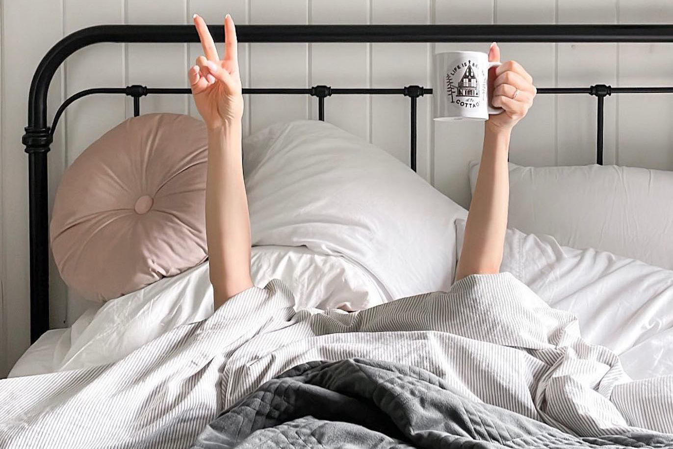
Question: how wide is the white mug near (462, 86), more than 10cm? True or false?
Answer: false

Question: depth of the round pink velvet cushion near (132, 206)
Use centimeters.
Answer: approximately 209cm

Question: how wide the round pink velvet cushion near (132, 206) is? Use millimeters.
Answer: approximately 360mm

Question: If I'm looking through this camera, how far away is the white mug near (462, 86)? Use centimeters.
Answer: approximately 162cm

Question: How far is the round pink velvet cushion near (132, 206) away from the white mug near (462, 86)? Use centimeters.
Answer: approximately 72cm

